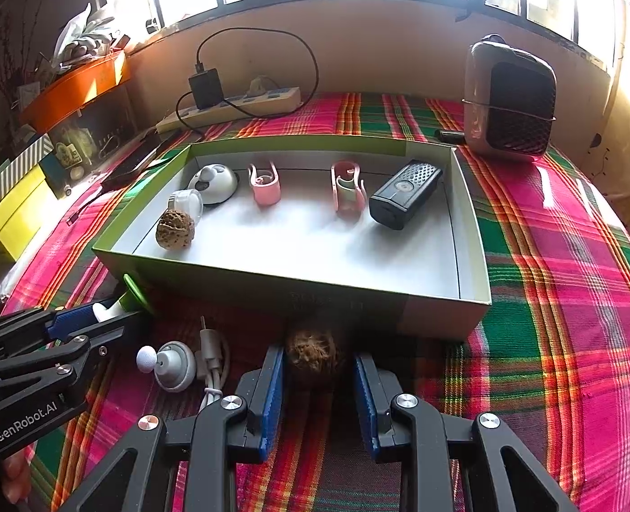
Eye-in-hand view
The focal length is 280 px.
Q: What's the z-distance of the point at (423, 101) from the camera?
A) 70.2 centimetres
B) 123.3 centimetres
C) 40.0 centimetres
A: C
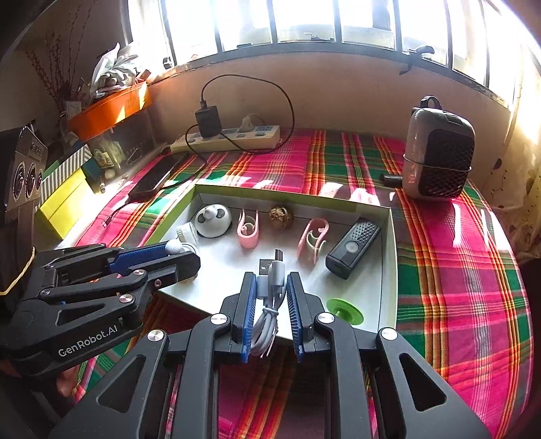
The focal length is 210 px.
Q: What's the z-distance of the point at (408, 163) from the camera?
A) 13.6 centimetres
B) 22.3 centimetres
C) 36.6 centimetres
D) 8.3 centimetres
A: B
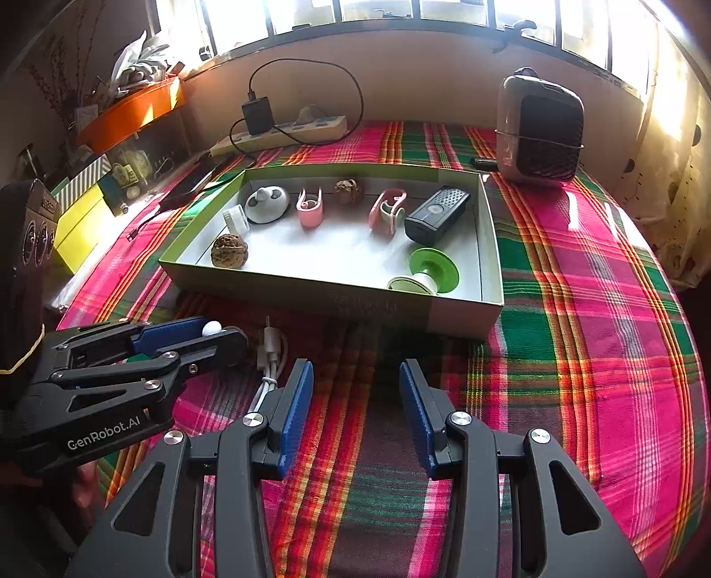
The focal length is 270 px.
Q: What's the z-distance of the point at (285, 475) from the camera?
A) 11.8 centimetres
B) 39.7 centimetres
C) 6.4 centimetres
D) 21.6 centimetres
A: C
